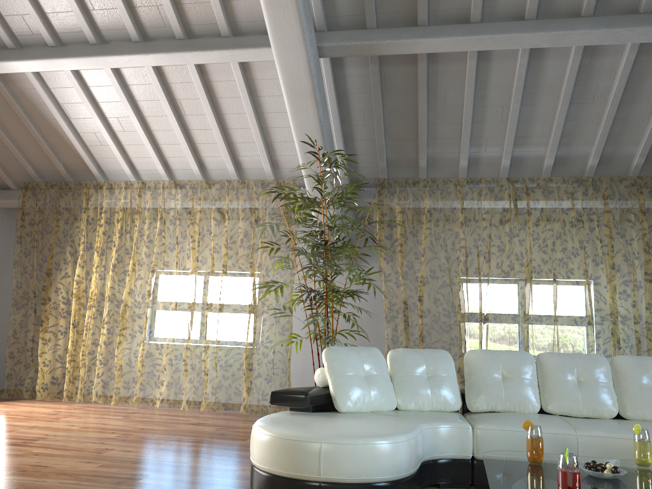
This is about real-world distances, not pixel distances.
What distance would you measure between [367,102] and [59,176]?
402cm

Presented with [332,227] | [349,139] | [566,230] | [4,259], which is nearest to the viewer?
[332,227]

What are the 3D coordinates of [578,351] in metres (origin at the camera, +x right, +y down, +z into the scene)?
(4.69, 1.98, 10.49)

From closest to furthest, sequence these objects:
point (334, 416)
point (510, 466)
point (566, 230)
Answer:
point (510, 466)
point (334, 416)
point (566, 230)

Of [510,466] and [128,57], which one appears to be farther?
[128,57]

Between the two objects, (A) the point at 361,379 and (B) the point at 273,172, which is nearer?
(A) the point at 361,379

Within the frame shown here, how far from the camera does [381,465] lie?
8.79 ft

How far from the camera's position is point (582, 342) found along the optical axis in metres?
10.5

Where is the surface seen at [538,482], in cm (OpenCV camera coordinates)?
(83, 93, 222)

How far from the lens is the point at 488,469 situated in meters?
2.41

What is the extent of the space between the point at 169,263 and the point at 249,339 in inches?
218

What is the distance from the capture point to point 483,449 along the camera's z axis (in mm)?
3287

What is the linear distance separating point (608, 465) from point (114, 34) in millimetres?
5085

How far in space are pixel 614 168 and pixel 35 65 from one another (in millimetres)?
5772

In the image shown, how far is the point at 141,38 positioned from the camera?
202 inches

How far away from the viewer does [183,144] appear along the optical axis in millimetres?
6165

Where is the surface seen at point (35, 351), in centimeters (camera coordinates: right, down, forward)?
(-817, 302, 1590)

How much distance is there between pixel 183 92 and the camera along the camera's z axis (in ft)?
18.5

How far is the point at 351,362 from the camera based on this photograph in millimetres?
3625

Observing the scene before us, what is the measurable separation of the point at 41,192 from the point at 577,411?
16317 mm

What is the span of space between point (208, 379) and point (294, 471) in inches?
445

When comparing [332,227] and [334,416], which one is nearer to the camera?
[334,416]

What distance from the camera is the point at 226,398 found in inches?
531
